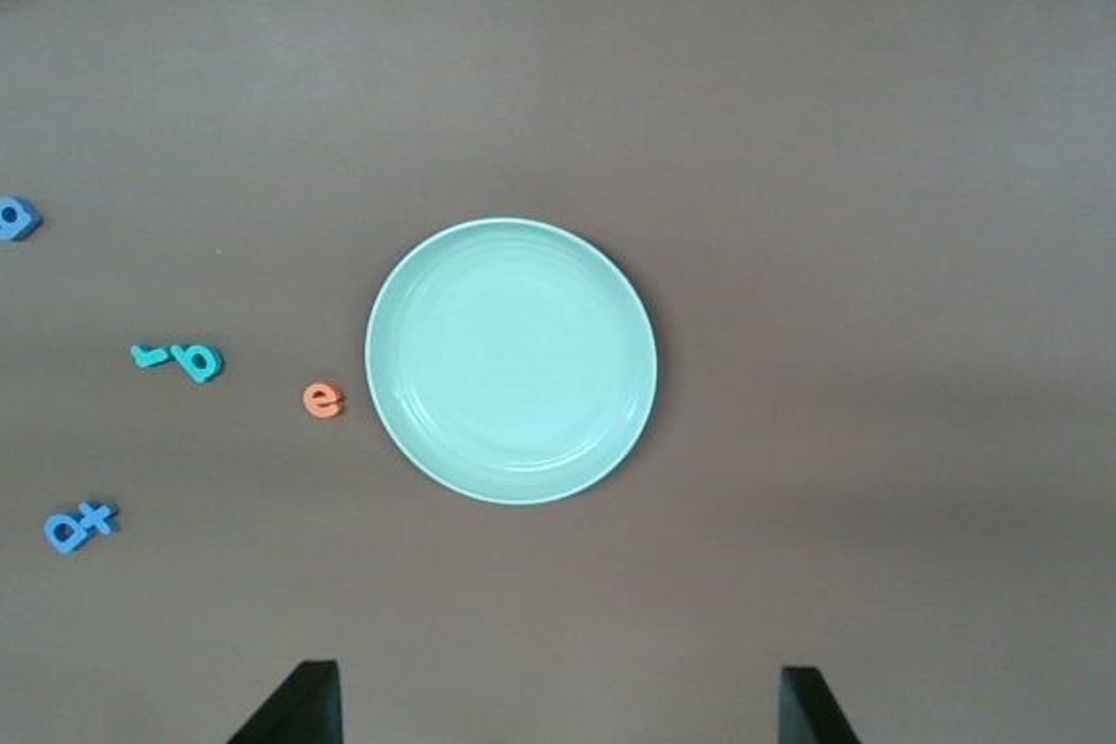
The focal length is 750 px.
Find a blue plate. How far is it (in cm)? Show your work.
Location: (510, 341)
Opposite edges: (367, 361), (655, 361)
Span in pixels = 655 - 367 = 288 px
True span: about 19.7 cm
Distance = focal length * true span / span in pixels = 750 * 19.7 / 288 = 51.3 cm
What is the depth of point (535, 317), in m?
0.513
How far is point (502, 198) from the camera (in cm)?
49.5
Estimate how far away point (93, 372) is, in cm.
55.1
